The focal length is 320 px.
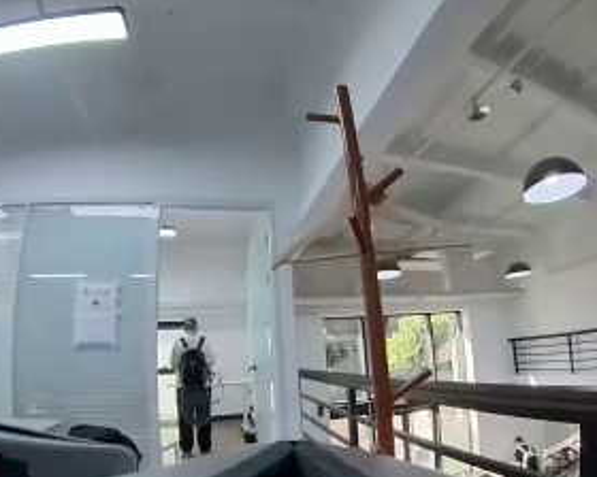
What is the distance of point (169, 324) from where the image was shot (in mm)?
3945

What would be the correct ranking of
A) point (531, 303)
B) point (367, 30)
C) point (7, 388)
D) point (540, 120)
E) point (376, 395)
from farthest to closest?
1. point (531, 303)
2. point (540, 120)
3. point (7, 388)
4. point (367, 30)
5. point (376, 395)

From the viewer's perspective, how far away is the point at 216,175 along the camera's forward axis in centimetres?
273.7

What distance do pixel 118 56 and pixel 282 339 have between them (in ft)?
9.244

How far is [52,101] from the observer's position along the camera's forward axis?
8.330 ft

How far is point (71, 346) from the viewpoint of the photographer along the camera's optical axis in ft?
6.683

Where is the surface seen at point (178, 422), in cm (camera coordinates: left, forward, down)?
(145.8, 332.9, 218.1)

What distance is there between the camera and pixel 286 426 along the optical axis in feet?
7.208

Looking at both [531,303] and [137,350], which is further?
[531,303]

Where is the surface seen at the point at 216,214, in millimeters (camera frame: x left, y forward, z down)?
(739, 2877, -229)

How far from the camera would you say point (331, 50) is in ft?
6.570

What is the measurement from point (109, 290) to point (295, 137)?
204.1 centimetres

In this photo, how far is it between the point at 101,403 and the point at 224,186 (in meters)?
1.990

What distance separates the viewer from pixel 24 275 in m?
2.110

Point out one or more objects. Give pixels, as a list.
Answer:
- stand (363,275)

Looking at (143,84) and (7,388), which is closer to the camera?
(7,388)

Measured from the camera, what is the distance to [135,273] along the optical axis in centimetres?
234.3

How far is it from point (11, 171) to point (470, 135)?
481.3 centimetres
